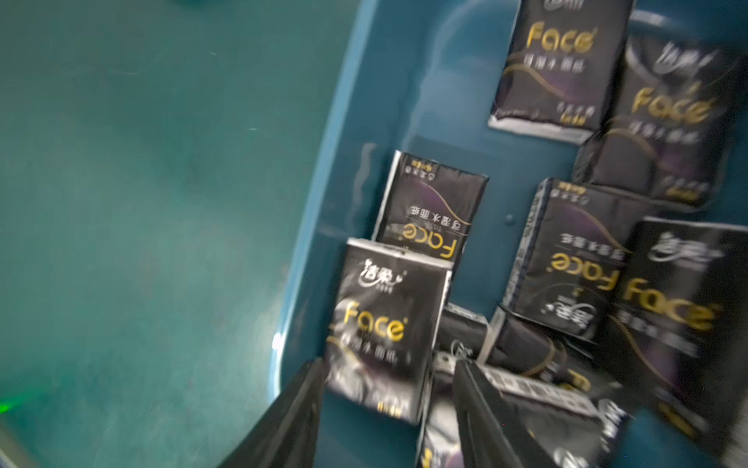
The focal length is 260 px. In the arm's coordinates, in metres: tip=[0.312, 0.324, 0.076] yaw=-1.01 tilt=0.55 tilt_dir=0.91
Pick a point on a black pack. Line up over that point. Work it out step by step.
Black pack: pixel (393, 288)
Spot straight below the gripper: (385, 363)
Offset right in the image ≈ 0.004 m
Offset up in the image ≈ 0.029 m
Image right, in the arm's axes = (cos(yaw), sin(yaw)) = (cos(-1.01), sin(-1.01)) = (0.532, -0.847)
Image up, in the arm's axes = (-sin(yaw), cos(yaw)) = (0.847, 0.532)
Move = offset right * image right + offset up * image up = 0.004 * (0.532, -0.847) + 0.029 * (0.847, 0.532) = (0.027, 0.012) m
Target = tip + move = (0.312, 0.324) + (0.027, 0.012) = (0.339, 0.336) m
Length of the move = sqrt(0.027^2 + 0.012^2) = 0.030 m
Lined up to begin with (within 0.02 m)? 0.030 >= 0.02, so no
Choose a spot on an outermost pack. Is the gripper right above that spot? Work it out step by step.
Outermost pack: pixel (655, 155)
Spot straight below the gripper: (385, 363)
Offset right in the image ≈ 0.114 m
Offset up in the image ≈ 0.083 m
Image right, in the arm's axes = (cos(yaw), sin(yaw)) = (cos(-1.01), sin(-1.01)) = (0.532, -0.847)
Image up, in the arm's axes = (-sin(yaw), cos(yaw)) = (0.847, 0.532)
Move = offset right * image right + offset up * image up = 0.114 * (0.532, -0.847) + 0.083 * (0.847, 0.532) = (0.131, -0.052) m
Target = tip + move = (0.312, 0.324) + (0.131, -0.052) = (0.443, 0.272) m
Length of the move = sqrt(0.131^2 + (-0.052)^2) = 0.141 m
Lined up (within 0.02 m)? 0.141 >= 0.02, so no
